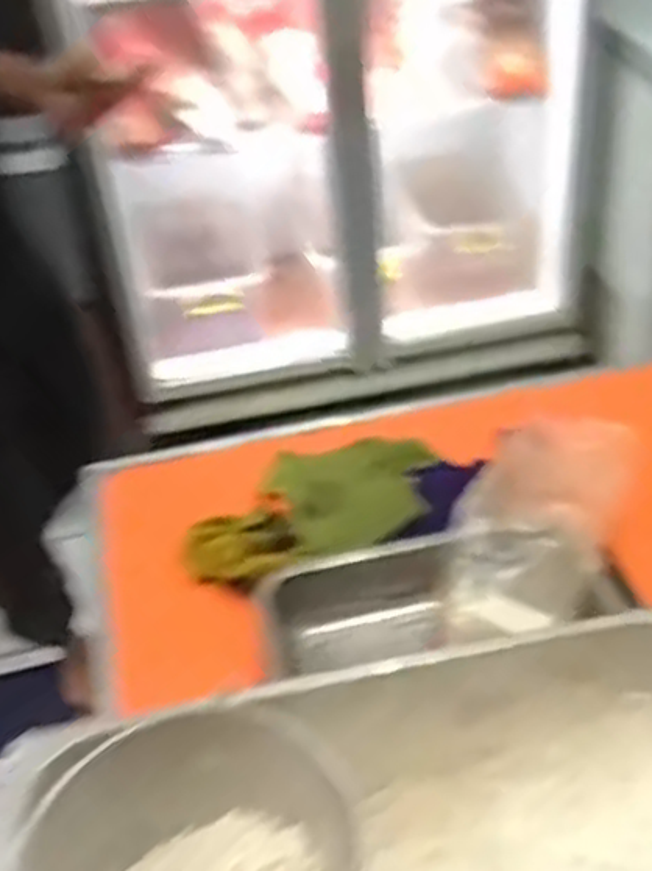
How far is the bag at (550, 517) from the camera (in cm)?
100.0
